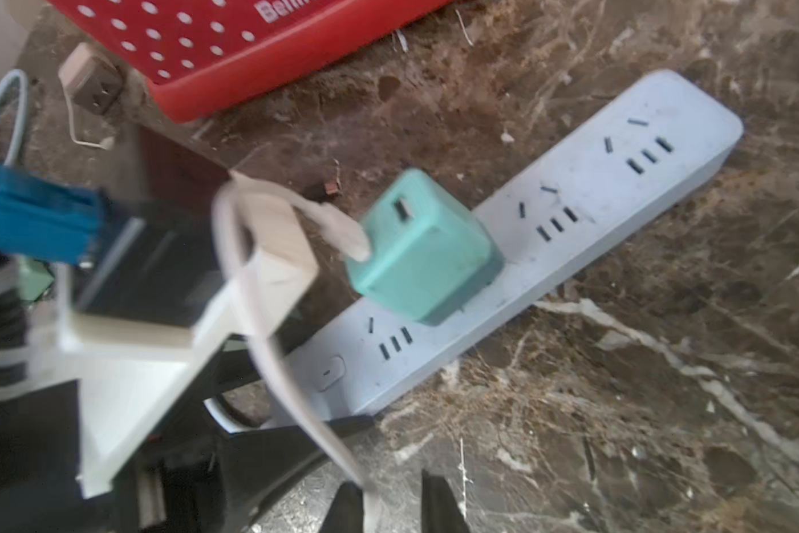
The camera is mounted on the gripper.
Must the end effector translate rightward to align with the pale power strip at (609, 177)? Write 1 for yes and 0 for no. Answer: 1
Estimate the distance between the fingertips and the teal charger at (420, 249). Measure in m. Answer: Looks like 0.069 m.
How far away along the pointing direction is the pale power strip at (609, 177) from the gripper fingertips? Measure in m. Answer: 0.097 m ahead.
